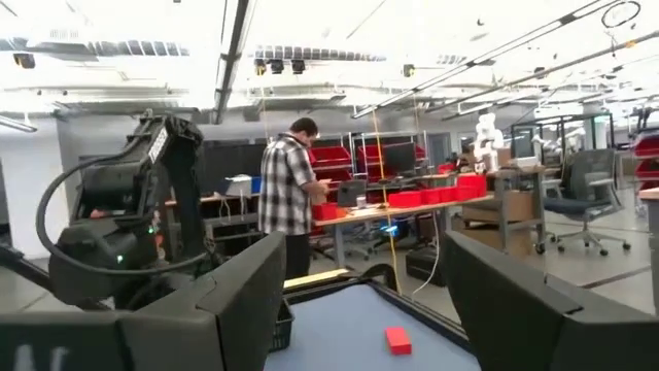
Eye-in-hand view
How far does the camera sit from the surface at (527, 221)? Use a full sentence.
The surface at (527, 221) appears at a camera distance of 343.3 centimeters.
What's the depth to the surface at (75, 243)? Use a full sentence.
The range from the camera to the surface at (75, 243) is 30.7 centimeters.
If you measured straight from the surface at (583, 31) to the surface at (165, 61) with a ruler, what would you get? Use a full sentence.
Going straight from the surface at (583, 31) to the surface at (165, 61) covers 497.3 centimeters.
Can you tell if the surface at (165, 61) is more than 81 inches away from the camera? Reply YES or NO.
YES
